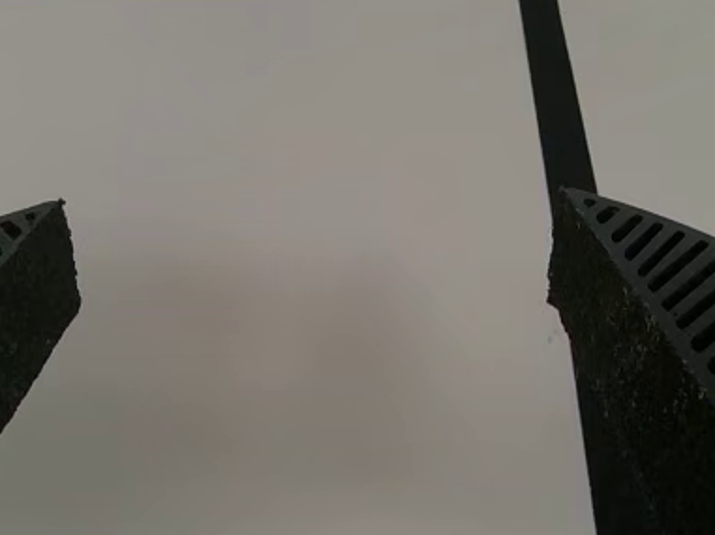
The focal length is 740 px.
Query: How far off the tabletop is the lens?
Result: The camera is at 282 mm.
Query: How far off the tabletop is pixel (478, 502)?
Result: Its height is 0 mm.
